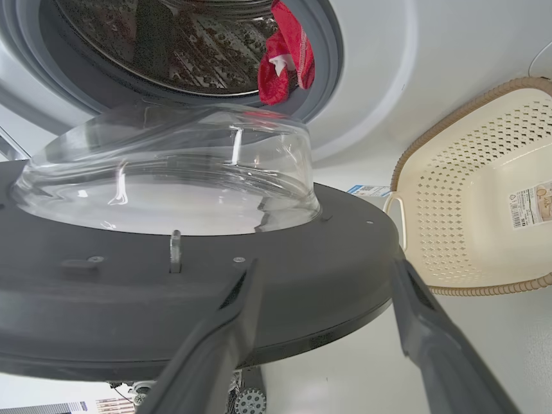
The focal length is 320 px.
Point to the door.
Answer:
(67,306)

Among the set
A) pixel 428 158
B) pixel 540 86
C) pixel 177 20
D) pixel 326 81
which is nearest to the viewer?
pixel 540 86

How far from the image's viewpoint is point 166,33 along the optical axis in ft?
2.259

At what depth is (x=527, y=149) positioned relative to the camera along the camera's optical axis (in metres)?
0.434

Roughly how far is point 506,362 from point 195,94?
662 mm

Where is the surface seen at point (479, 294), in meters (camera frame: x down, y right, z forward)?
(0.105, 0.245, 0.342)

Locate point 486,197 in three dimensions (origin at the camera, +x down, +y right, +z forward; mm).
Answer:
(-18, 359, 503)

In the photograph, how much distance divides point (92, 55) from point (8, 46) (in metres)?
0.115

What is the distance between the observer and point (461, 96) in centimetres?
38.3

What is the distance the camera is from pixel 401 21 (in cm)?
30.4

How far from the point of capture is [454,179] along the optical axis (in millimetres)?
533

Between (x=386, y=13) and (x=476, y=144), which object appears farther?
(x=476, y=144)

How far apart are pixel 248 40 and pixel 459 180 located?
517mm

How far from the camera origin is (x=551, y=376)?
1.184 feet

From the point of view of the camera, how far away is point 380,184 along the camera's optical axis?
67.0 centimetres

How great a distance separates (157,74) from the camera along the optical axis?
0.562 m

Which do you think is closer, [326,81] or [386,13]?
[386,13]

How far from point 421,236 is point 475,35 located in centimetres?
31.9
